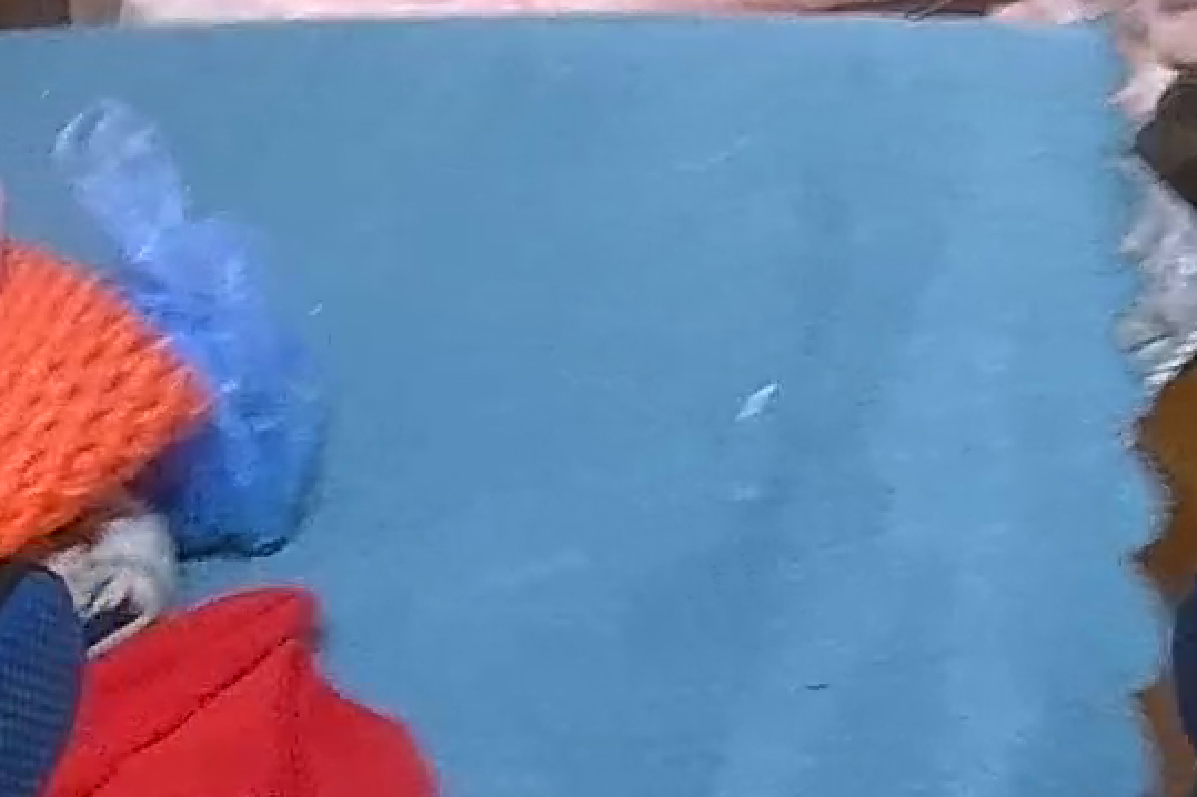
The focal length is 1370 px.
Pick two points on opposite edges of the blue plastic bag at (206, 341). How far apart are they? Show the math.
Real span ≈ 10.1 cm
Opposite edges: (149, 124), (262, 551)
Apparent span = √((262 − 149)² + (551 − 124)²) = 442 px
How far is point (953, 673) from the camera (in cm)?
25.2
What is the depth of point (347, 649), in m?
0.272
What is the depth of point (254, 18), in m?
0.530
